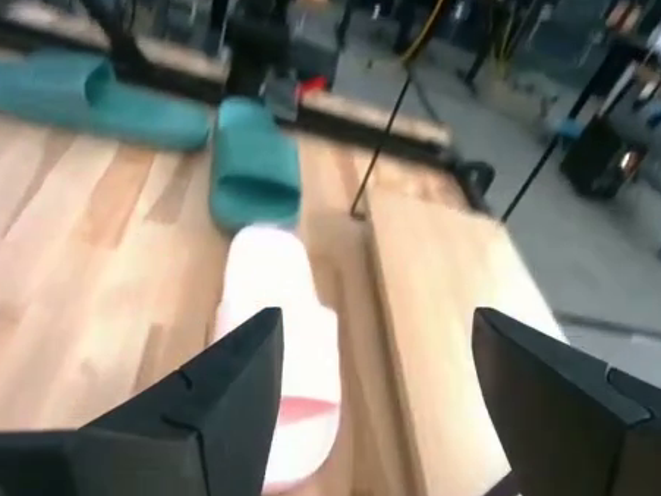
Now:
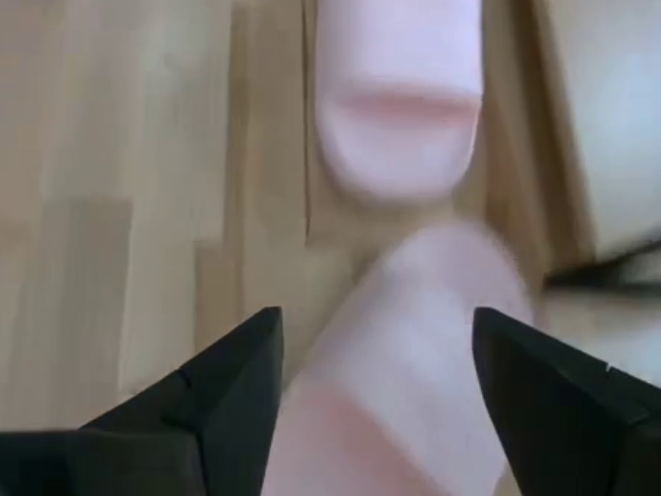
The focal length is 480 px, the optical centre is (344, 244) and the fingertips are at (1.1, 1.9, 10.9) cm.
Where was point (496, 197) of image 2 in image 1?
[360, 490]
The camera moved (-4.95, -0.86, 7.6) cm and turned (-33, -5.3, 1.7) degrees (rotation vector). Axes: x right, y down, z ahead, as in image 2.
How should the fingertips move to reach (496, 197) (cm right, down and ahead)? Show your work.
Match in image 1: (360, 490)
Lens distortion: small
Corrected for the turn = (360, 490) rotated by (33, 5.3, -1.7) degrees = (404, 194)
Disparity in x = 404 - 496 = -92 px
Pixels from centre = 404 - 344 = 60 px
Depth = (focal length * move right - pixels from centre * move ahead) / disparity = (480 * (-4.95) - 60 * 7.6) / (-92) = (-2376 - 456) / (-92) = -2832 / (-92) = 30.8 cm
Right of the camera = (x - centre x) * depth / focal length = (496 - 344) * 30.8 / 480 = 9.8 cm
Down from the camera = (y - centre y) * depth / focal length = (197 - 244) * 30.8 / 480 = -3.0 cm
From the fingertips = (right, down, depth) - fingertips = (9.8, -3.0, 30.8) - (1.1, 1.9, 10.9) = (8.7, -4.9, 19.9) cm
Between the fingers? no
